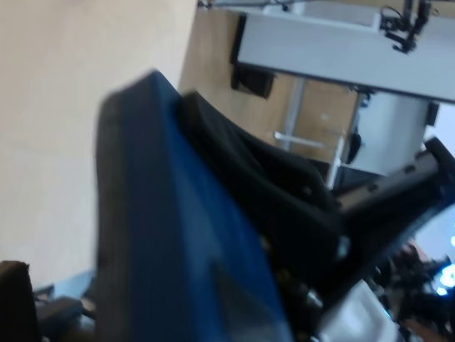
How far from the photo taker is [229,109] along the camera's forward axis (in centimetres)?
304.2

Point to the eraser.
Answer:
(200, 263)

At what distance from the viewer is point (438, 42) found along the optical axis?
2.74 m

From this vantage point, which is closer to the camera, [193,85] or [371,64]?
[193,85]

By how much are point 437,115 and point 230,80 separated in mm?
1958

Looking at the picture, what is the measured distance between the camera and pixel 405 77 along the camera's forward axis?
2805 millimetres

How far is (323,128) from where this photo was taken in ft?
14.13

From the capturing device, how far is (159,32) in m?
0.74

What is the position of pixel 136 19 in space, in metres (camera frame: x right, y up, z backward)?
(-0.119, 0.198, -0.671)

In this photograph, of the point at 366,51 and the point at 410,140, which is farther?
the point at 410,140

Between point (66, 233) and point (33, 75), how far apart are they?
219 mm

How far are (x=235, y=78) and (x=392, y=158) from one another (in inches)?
81.08

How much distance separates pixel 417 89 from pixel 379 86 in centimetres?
20.3

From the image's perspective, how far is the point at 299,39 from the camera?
285.6cm

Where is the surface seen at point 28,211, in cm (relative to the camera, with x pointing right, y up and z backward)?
(-21.7, -4.4, -56.0)

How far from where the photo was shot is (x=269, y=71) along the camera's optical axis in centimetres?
295.1

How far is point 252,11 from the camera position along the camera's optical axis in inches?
92.63
